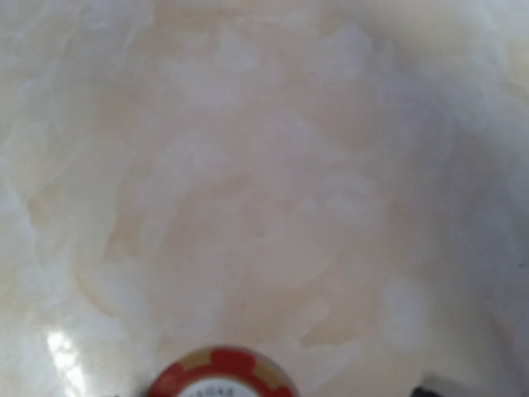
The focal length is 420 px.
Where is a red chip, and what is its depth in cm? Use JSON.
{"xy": [217, 371], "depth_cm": 9.8}
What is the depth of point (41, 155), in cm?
12.1
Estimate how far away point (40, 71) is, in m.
0.131
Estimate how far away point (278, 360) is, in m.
0.100
